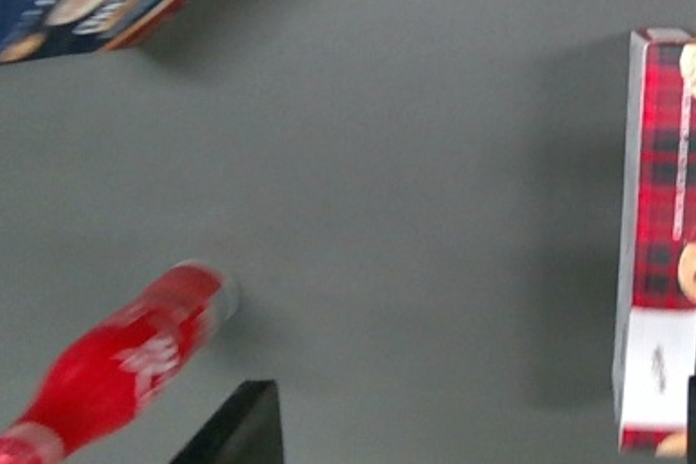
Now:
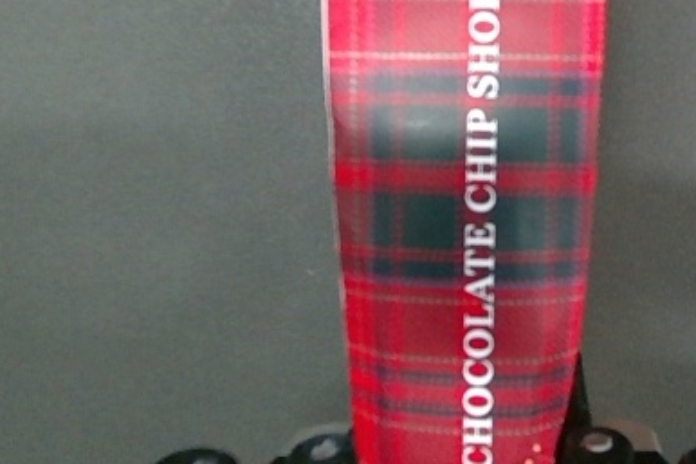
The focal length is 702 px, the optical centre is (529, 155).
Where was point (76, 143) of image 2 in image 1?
[481, 138]
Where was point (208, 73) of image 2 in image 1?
[534, 107]
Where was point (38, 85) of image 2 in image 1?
[467, 116]
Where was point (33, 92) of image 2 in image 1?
[465, 119]
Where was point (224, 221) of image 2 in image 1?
[540, 165]
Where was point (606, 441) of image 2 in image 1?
on the gripper
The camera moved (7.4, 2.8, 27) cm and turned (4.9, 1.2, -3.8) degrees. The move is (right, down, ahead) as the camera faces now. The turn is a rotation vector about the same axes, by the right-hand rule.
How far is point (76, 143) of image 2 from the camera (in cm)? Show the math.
Match in image 1: (481, 138)
Lens distortion: small
Corrected for the turn = (481, 138) rotated by (-4.9, -1.2, 3.8) degrees = (465, 194)
Disparity in x = 465 − 76 = 389 px
Pixels from centre = 465 − 529 = -64 px
Depth = (focal length × move right − pixels from centre × move ahead) / disparity = (702 × 7.4 − (-64) × 27) / 389 = (5194.8 − (-1728)) / 389 = 6922.8 / 389 = 17.8 cm
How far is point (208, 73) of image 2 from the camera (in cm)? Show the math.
Match in image 1: (534, 107)
Lens distortion: small
Corrected for the turn = (534, 107) rotated by (-4.9, -1.2, 3.8) degrees = (520, 167)
Disparity in x = 520 − 208 = 312 px
Pixels from centre = 520 − 529 = -9 px
Depth = (focal length × move right − pixels from centre × move ahead) / disparity = (702 × 7.4 − (-9) × 27) / 312 = (5194.8 − (-243)) / 312 = 5437.8 / 312 = 17.4 cm
